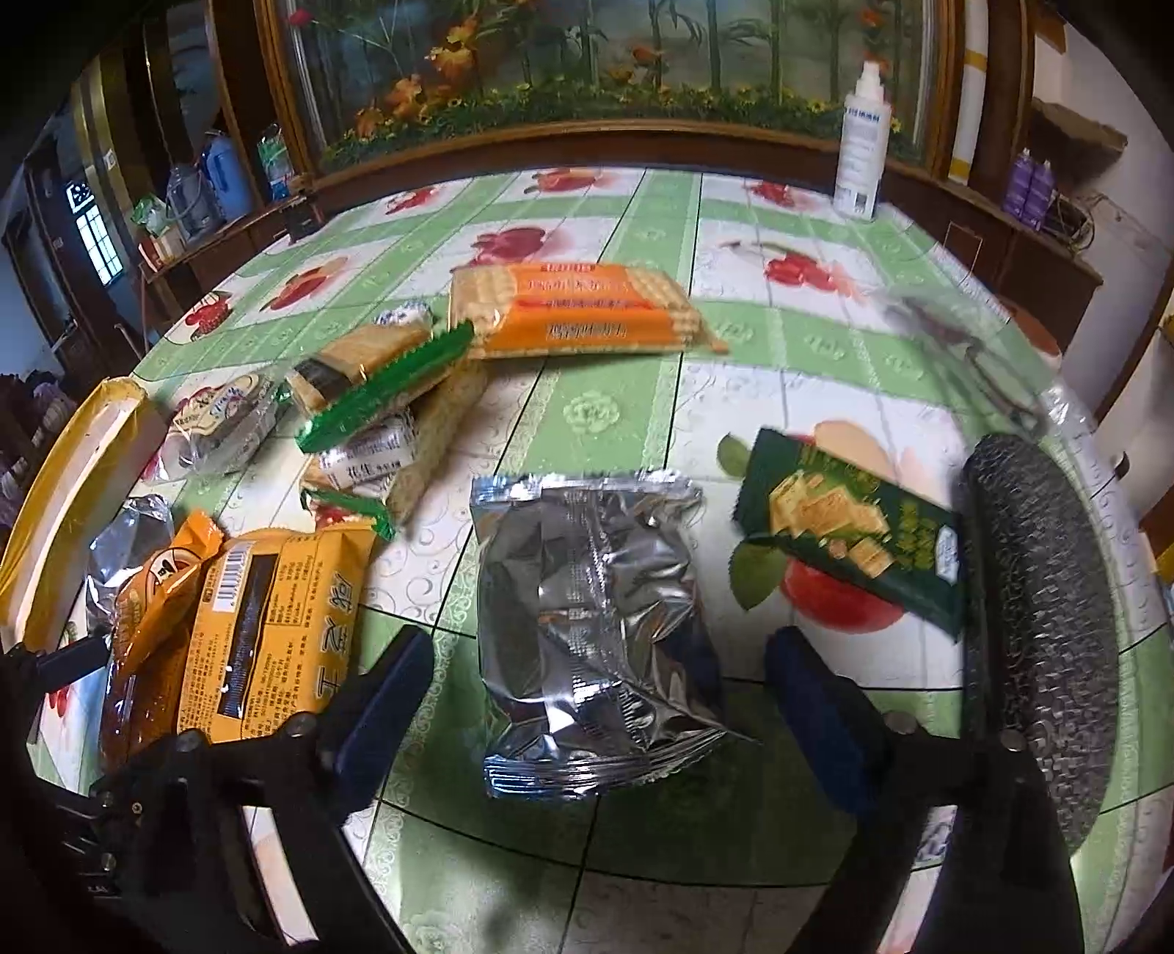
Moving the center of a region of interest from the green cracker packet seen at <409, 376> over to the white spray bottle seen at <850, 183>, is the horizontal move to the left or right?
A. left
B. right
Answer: B
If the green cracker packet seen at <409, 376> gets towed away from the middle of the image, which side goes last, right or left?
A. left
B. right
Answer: B
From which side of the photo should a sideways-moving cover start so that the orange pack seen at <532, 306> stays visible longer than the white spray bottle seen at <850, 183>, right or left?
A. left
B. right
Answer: B
